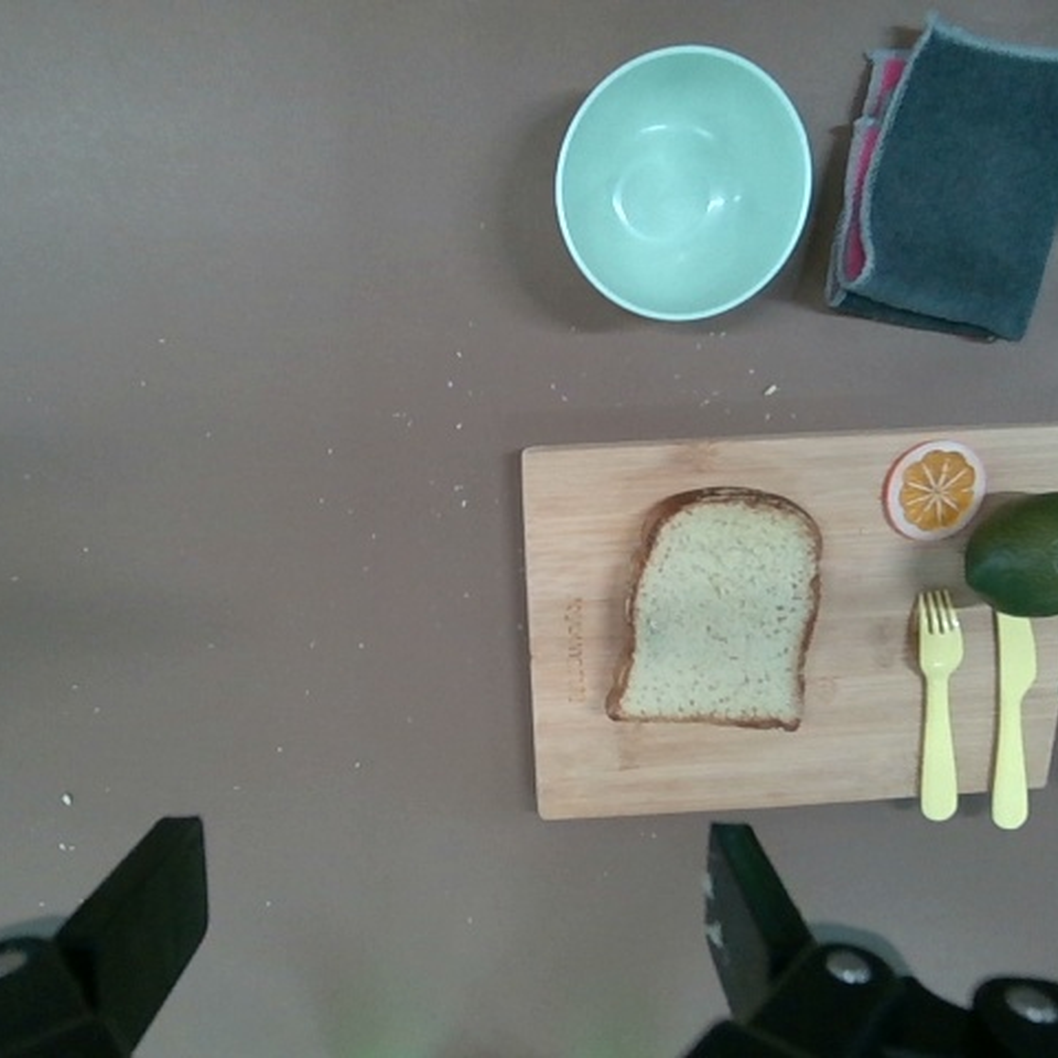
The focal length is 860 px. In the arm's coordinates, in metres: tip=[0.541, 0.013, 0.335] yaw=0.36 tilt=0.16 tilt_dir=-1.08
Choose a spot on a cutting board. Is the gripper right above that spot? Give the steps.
Cutting board: pixel (587, 494)
Spot straight below the gripper: (483, 480)
Offset right in the image ≈ 0.058 m
Offset up in the image ≈ -0.006 m
Image right, in the arm's axes = (cos(yaw), sin(yaw)) = (cos(0.36), sin(0.36)) = (0.936, 0.352)
Image up, in the arm's axes = (-sin(yaw), cos(yaw)) = (-0.352, 0.936)
Move = offset right × image right + offset up × image up = 0.058 × (0.936, 0.352) + (-0.006) × (-0.352, 0.936) = (0.056, 0.015) m
Target = tip + move = (0.541, 0.013) + (0.056, 0.015) = (0.597, 0.028) m
Distance to move = √(0.056² + 0.015²) = 0.058 m
Lined up (within 0.02 m)? 0.058 ≥ 0.02, so no
